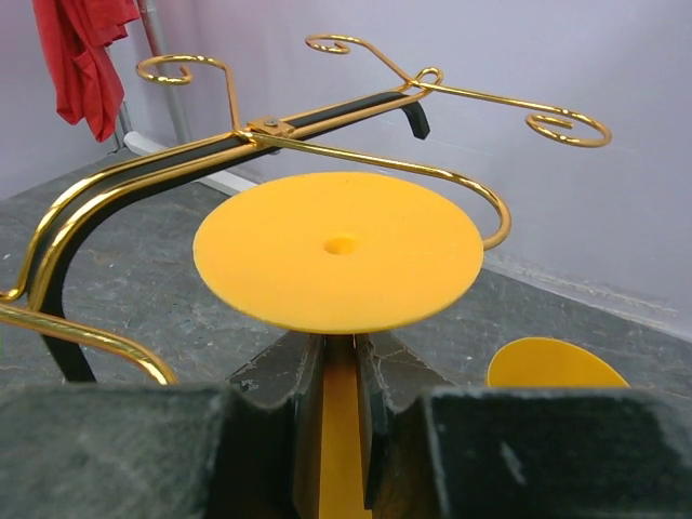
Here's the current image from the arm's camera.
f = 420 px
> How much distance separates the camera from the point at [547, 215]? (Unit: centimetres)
In this image, the depth of the point at [547, 215] is roughly 50.7 centimetres.
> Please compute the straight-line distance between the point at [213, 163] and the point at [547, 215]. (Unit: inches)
The point at [213, 163] and the point at [547, 215] sit about 17.3 inches from each other.
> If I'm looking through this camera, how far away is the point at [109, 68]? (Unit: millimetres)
From where the picture was taken, the point at [109, 68] is about 465 millimetres away.
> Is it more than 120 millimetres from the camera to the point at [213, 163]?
yes
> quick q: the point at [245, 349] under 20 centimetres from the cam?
no
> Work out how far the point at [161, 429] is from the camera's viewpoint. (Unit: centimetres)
The distance from the camera to the point at [161, 429] is 3.2 centimetres.
